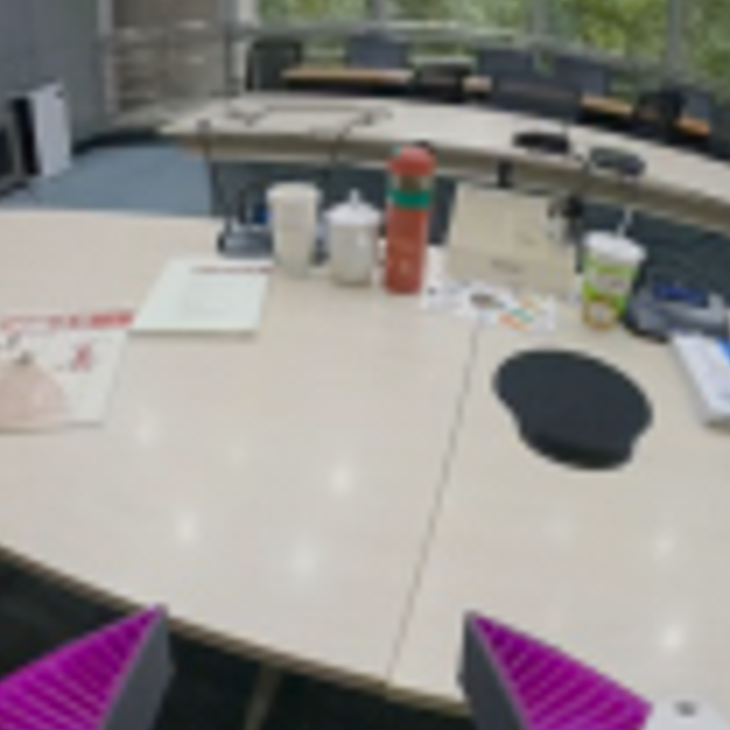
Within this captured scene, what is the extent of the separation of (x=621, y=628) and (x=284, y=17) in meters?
5.827

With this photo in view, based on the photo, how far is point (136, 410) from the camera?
2.263 feet

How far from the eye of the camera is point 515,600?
0.493m

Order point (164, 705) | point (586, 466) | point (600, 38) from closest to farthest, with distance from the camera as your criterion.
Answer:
point (586, 466) < point (164, 705) < point (600, 38)

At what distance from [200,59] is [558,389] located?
5.528 meters

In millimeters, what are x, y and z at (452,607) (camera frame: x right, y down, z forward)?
(76, 202, 486)

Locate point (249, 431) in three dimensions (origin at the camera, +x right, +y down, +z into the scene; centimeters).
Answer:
(-12.7, 7.3, 66.9)

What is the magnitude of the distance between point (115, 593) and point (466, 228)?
825 millimetres

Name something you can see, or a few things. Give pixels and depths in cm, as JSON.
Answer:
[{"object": "large pale meeting table", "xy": [235, 487], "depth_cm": 59.3}, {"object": "booklet", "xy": [38, 375], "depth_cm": 73.6}, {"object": "round black mat", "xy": [572, 410], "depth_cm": 72.6}]

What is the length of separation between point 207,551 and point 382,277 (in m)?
0.613

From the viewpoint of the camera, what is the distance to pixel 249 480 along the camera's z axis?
60.4 cm

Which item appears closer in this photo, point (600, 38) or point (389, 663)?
point (389, 663)

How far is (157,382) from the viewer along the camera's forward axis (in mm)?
740

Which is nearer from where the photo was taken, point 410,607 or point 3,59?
point 410,607

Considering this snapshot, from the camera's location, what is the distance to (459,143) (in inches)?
79.47

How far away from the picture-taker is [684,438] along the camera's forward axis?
27.41 inches

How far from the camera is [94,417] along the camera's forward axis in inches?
26.37

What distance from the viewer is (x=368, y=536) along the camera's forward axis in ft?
1.808
